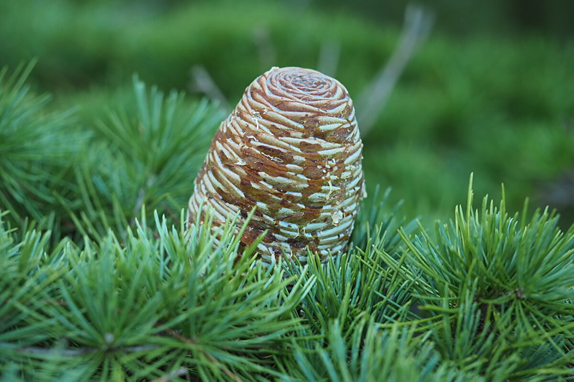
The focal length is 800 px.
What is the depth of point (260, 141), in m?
0.282
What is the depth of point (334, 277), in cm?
27.8
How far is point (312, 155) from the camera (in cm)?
28.2
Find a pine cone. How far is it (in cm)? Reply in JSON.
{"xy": [286, 165], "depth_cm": 28.2}
